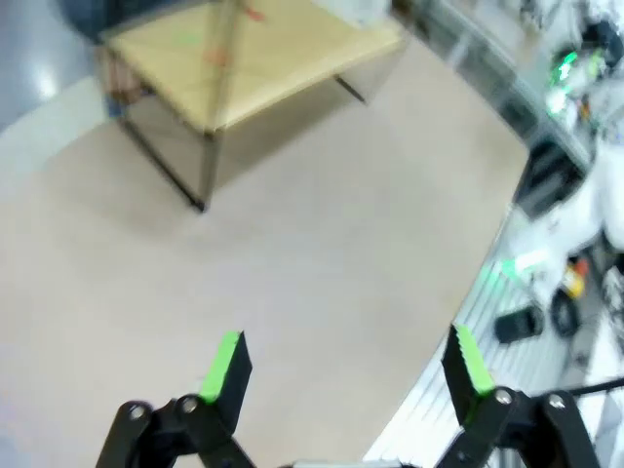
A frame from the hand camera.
depth check: the shelf at pixel (245, 58) vs the spot at (350, 333), which is farther the spot at (350, 333)
I'd like the distance from the camera to the spot at (244, 131). 52.9 centimetres
Tell me if the spot at (42, 240) is beyond 20 centimetres from the camera. (Y/N) Y
